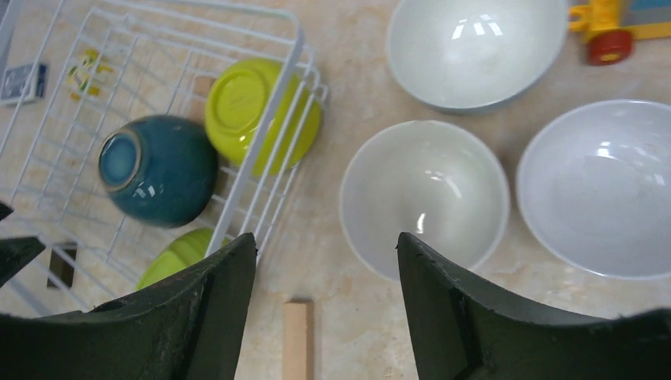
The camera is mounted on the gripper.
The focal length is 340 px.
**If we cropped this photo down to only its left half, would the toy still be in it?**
no

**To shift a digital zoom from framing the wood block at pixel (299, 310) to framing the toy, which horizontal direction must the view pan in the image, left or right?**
right

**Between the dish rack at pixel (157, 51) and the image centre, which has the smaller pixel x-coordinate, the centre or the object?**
the object

